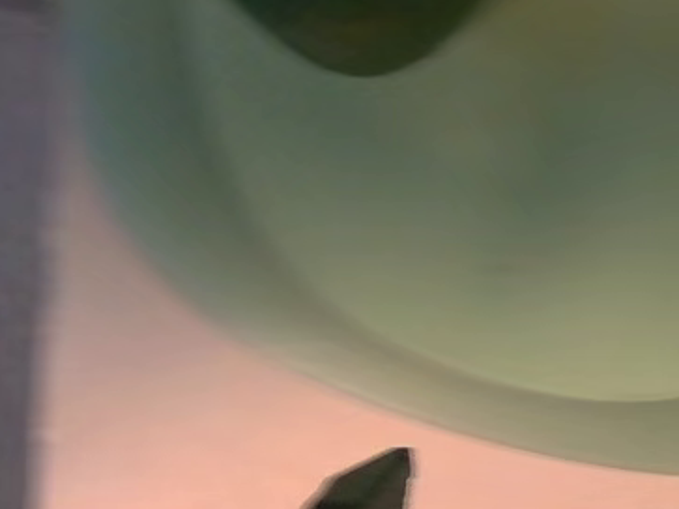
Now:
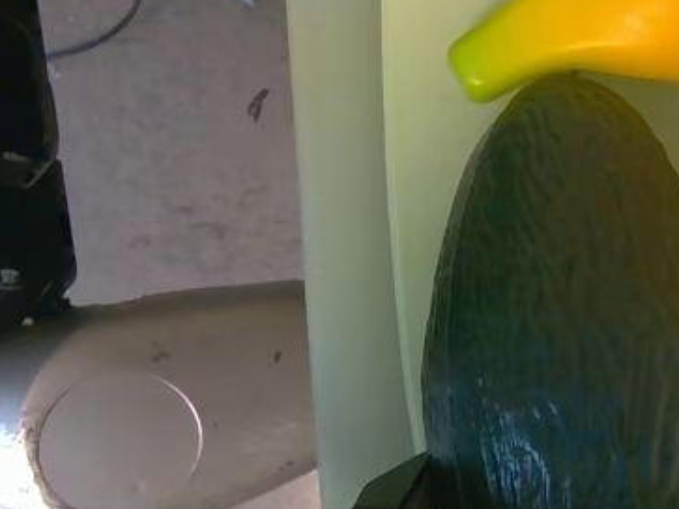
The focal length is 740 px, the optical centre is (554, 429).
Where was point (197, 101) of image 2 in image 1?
out of view
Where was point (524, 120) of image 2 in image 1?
out of view
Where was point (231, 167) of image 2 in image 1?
out of view
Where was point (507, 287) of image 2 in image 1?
out of view
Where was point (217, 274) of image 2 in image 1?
out of view
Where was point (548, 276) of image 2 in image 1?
out of view
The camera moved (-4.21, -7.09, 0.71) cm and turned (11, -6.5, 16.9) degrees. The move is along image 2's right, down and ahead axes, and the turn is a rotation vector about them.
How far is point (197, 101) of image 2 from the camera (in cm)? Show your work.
Match in image 1: out of view, so can't triangulate
Depth by eye ≈ 84.5 cm
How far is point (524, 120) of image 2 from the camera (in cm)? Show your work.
Match in image 1: out of view, so can't triangulate
Depth by eye ≈ 10.4 cm
